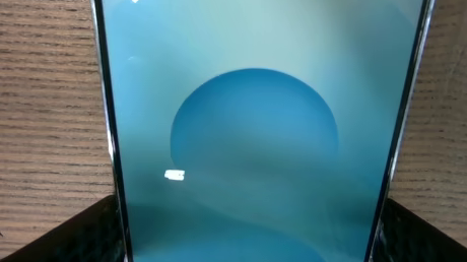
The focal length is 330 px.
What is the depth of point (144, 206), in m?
0.08
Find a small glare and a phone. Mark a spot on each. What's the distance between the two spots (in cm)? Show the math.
Small glare: pixel (174, 174), depth ≈ 8.1 cm
Phone: pixel (262, 30), depth ≈ 7.0 cm
Offset across the image ≈ 3.9 cm
Depth offset = 8.1 - 7.0 = 1.1 cm
Straight-line distance = sqrt(offset across the image^2 + depth offset^2) = sqrt(3.9^2 + 1.1^2) = 4.1 cm
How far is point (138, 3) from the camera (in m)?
0.07
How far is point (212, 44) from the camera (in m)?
0.07
